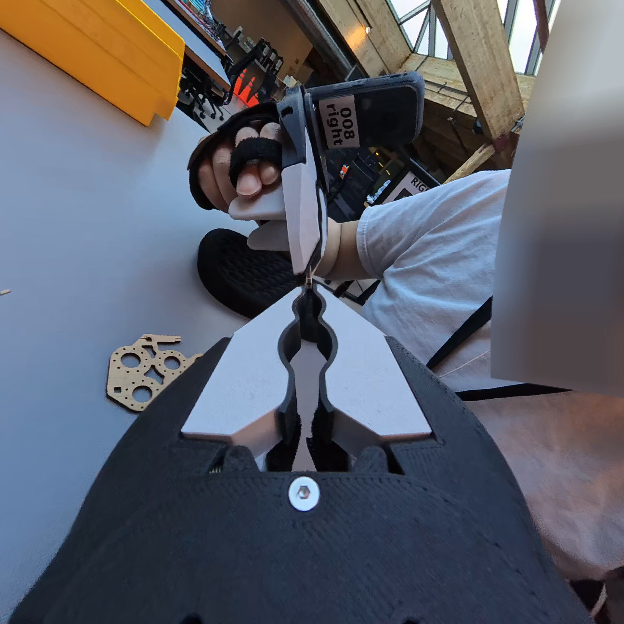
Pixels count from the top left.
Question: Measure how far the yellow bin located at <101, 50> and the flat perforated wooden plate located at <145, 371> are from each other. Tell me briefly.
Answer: Roughly 40.3 centimetres.

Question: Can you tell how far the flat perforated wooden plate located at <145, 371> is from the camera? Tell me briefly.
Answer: Roughly 15.6 centimetres.

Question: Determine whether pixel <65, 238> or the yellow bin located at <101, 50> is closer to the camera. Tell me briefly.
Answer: pixel <65, 238>

